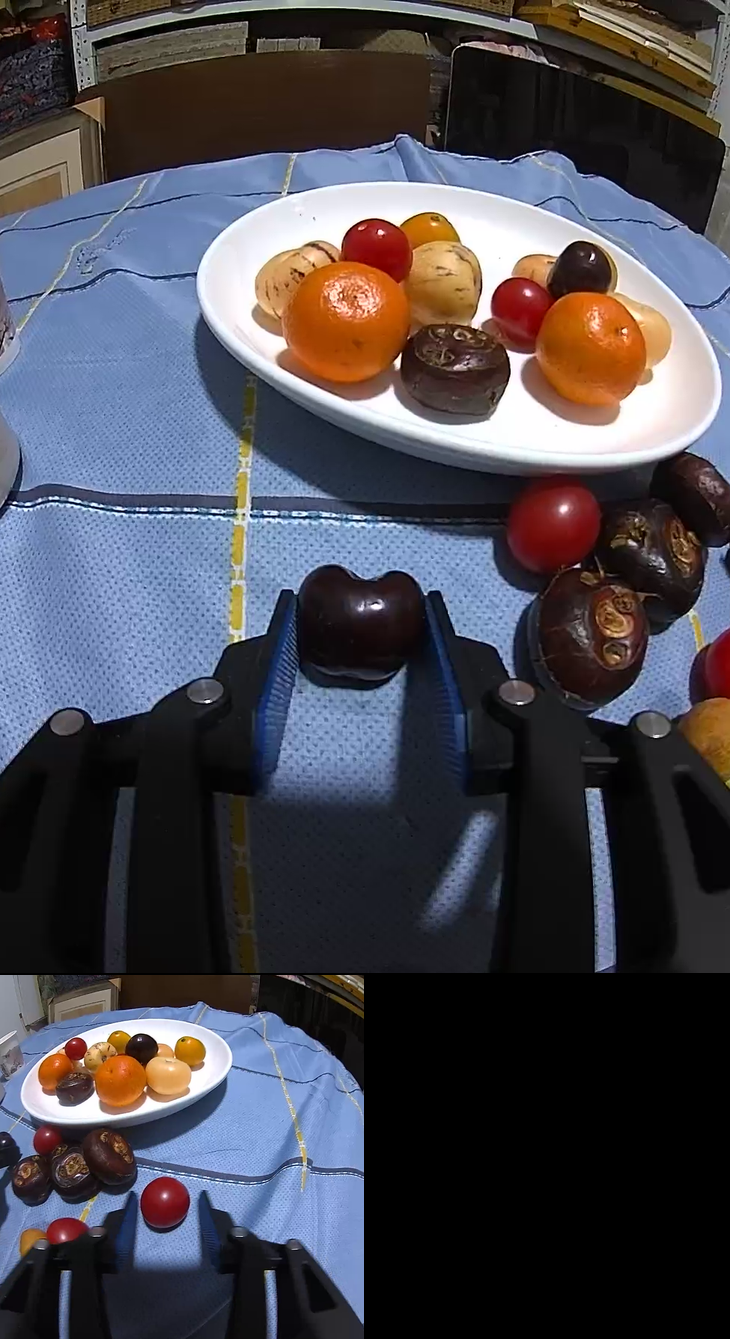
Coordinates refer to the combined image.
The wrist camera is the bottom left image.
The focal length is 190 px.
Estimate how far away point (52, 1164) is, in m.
0.121
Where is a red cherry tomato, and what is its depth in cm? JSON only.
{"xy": [165, 1202], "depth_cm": 10.2}
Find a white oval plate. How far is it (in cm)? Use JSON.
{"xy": [217, 1043], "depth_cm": 20.9}
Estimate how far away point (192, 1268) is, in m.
0.100
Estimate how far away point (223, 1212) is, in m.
0.096
